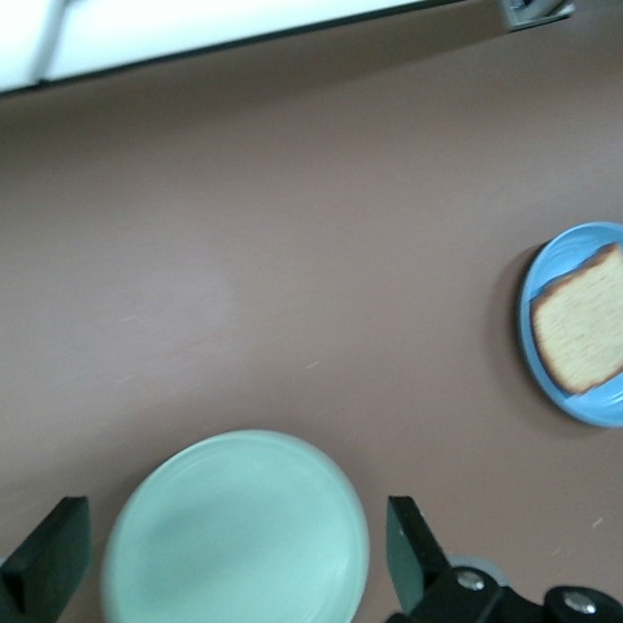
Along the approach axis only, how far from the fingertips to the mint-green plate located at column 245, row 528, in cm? Approximately 22.8 cm
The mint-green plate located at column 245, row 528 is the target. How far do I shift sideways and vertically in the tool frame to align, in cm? 1.1 cm left, 12.8 cm down
